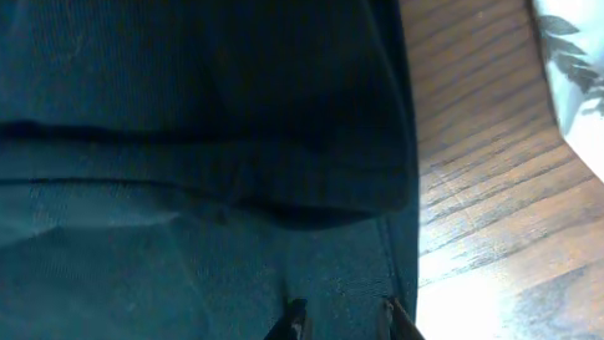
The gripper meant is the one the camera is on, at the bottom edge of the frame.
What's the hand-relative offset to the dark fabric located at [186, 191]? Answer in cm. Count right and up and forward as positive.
(-4.7, 1.9, 3.6)
